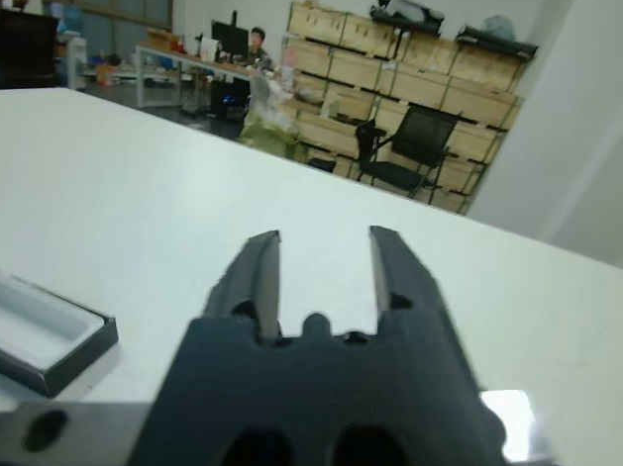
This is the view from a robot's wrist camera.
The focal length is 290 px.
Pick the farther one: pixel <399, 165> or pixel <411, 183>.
Pixel <399, 165>, I'd say.
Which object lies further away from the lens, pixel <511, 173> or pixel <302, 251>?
My answer is pixel <511, 173>.
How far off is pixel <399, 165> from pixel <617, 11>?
The distance is about 1.52 meters.
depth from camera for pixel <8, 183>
I'd estimate 0.34 meters.
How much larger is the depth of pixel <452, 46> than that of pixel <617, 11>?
Pixel <452, 46> is 0.85 meters farther back.
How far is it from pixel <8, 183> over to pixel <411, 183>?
approx 2.09 meters
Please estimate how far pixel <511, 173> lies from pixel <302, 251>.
That's roughly 2.33 meters.
